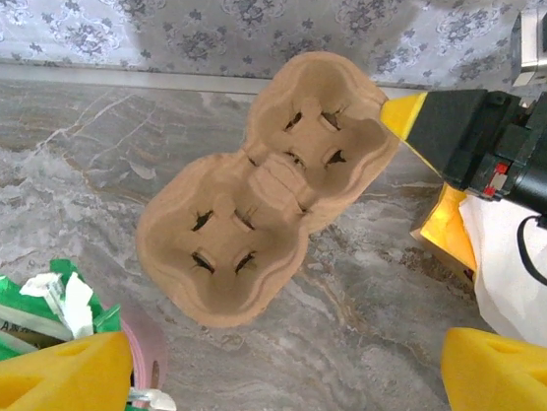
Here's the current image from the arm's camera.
depth to the pulp carrier located at (255, 215) = 30.1 centimeters
depth to pixel (284, 350) = 38.4 centimeters
depth to pixel (197, 297) = 26.0 centimeters
depth to pixel (238, 250) = 31.1 centimeters
depth to pixel (541, 358) = 7.1 centimeters
depth to pixel (381, 353) = 39.7 centimeters
Euclidean pixel (197, 297)–the pulp carrier located at (255, 215) = 7.7 centimeters
